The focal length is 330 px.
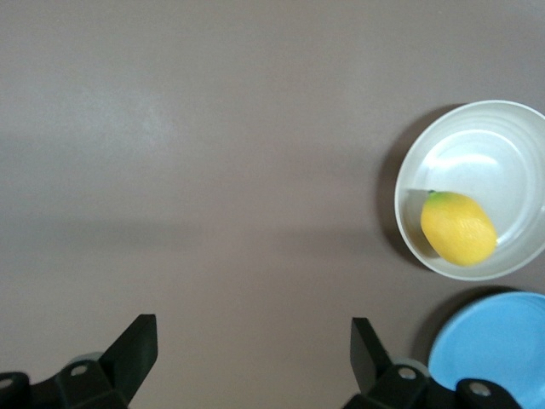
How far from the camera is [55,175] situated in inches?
14.08

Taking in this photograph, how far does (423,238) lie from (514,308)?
0.503 feet

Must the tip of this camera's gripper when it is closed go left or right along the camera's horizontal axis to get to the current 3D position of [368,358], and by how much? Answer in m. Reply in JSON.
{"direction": "right", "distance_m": 0.045}

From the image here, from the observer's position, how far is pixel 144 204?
0.368 meters

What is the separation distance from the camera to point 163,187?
36.5 cm

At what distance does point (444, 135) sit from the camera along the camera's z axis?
0.356 meters

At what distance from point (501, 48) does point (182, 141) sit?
0.357 m

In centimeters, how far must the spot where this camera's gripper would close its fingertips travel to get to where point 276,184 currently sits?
22.4

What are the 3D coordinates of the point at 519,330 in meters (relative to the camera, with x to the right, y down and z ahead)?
(0.305, 0.153, 0.409)

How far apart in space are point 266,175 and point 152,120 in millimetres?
136

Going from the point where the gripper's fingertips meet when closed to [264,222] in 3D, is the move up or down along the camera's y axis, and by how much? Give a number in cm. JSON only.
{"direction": "up", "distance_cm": 4.6}

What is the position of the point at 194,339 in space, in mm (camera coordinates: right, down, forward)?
(-98, 160, 401)

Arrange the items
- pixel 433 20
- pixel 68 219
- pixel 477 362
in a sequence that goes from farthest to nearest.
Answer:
pixel 477 362 > pixel 68 219 > pixel 433 20

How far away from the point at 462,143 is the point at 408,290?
7.18 inches

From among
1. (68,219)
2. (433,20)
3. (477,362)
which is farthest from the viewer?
(477,362)

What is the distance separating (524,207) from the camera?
0.379 m

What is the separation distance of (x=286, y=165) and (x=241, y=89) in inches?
3.69

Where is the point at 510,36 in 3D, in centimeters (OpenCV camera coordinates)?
(25.1, -18.3, 34.9)

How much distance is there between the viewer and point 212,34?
33.8 centimetres

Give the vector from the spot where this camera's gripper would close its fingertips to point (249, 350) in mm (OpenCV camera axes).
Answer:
(-22, 114, 243)

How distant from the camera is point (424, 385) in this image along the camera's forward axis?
10.0 centimetres

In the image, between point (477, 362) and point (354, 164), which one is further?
point (477, 362)

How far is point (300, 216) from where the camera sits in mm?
378

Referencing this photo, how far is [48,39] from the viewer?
0.332 meters

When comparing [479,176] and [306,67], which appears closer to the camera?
[306,67]

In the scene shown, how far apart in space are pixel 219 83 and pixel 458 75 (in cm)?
25.8

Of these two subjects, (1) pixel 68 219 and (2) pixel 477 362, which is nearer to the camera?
(1) pixel 68 219
